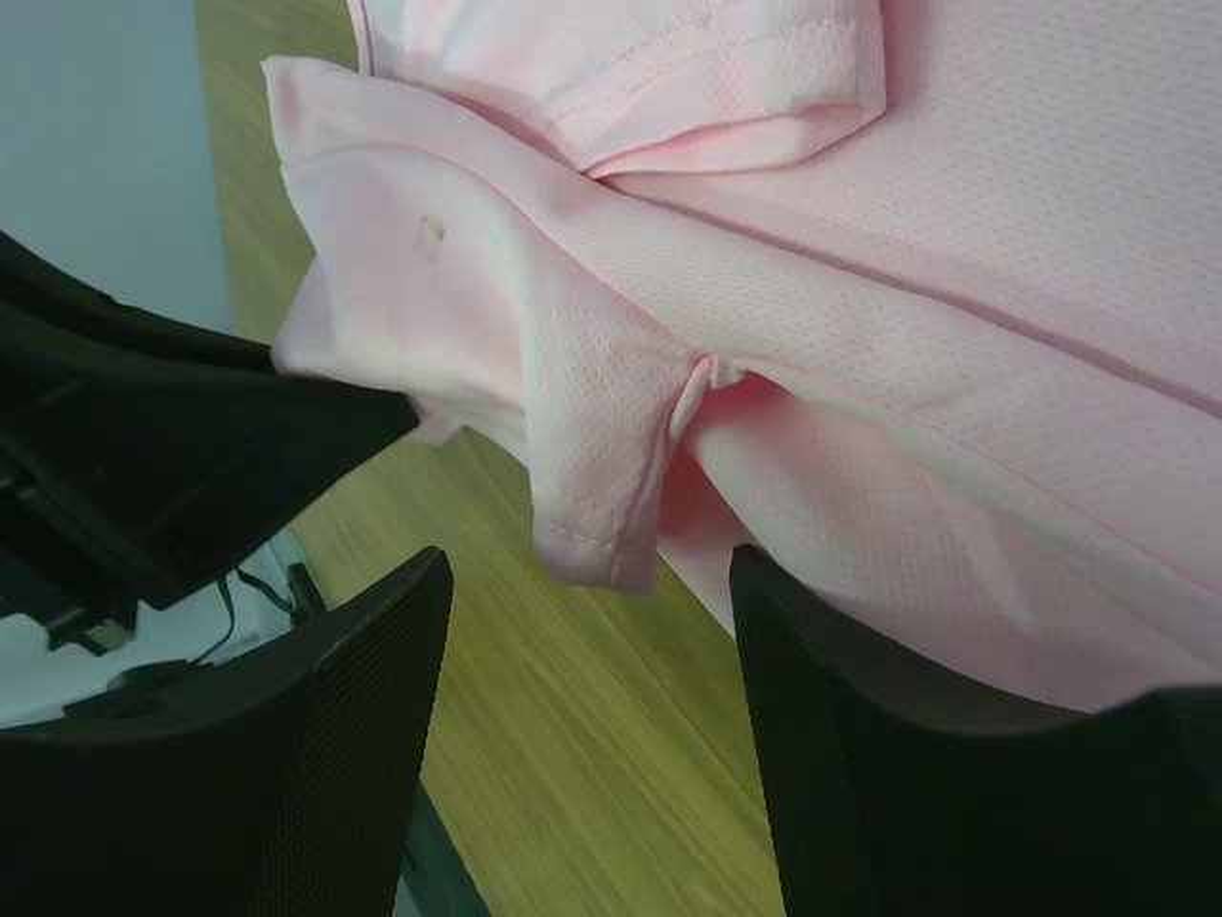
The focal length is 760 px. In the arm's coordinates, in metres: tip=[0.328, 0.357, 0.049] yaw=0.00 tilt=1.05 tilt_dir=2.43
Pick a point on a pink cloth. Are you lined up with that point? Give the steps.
Pink cloth: pixel (909, 354)
Where the gripper would land if lowered vertically: (588, 561)
Gap right in the image ~ 0.056 m
Gap up in the image ~ 0.045 m
Image right, in the arm's axes = (cos(yaw), sin(yaw)) = (cos(0.00), sin(0.00)) = (1.000, 0.000)
Image up, in the arm's axes = (-sin(yaw), cos(yaw)) = (0.000, 1.000)
Move = gap right * image right + gap up * image up = 0.056 * (1.000, 0.000) + 0.045 * (0.000, 1.000) = (0.056, 0.045) m
Target = tip + move = (0.328, 0.357) + (0.056, 0.045) = (0.384, 0.402) m
Distance to move = sqrt(0.056**2 + 0.045**2) = 0.072 m
Lined up (within 0.02 m)? 0.072 >= 0.02, so no
